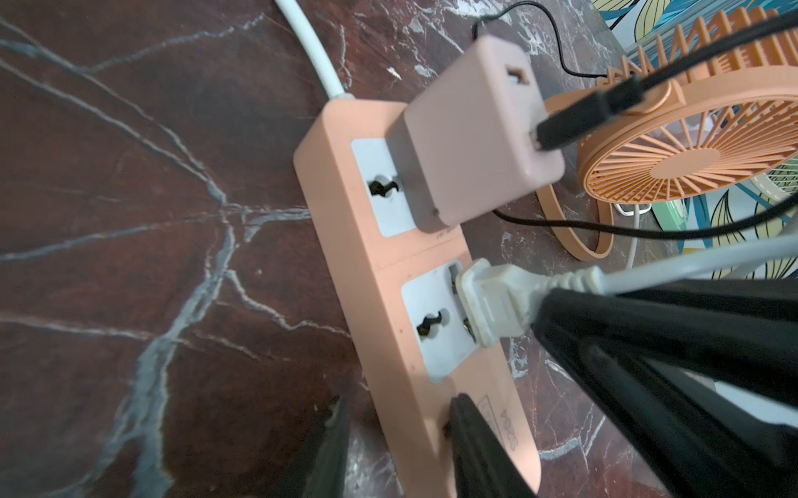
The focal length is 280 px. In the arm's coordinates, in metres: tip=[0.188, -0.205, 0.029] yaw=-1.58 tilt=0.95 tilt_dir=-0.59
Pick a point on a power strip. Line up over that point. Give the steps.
Power strip: at (383, 268)
Where the gripper would land: (397, 405)
Error right in the picture ≈ -0.012 m
Error up in the picture ≈ 0.042 m
Picture right, in the arm's axes = (cos(yaw), sin(yaw)) = (cos(-1.58), sin(-1.58)) = (-0.009, -1.000)
Picture up, in the arm's axes = (-sin(yaw), cos(yaw)) = (1.000, -0.009)
Move = error right * picture right + error up * picture up = -0.012 * (-0.009, -1.000) + 0.042 * (1.000, -0.009) = (0.042, 0.012) m
Goal = tip + move = (0.188, -0.205) + (0.042, 0.012) = (0.230, -0.193) m
Length of the move = sqrt(0.042^2 + 0.012^2) = 0.044 m
Lined up already (within 0.02 m)? 0.044 >= 0.02, so no
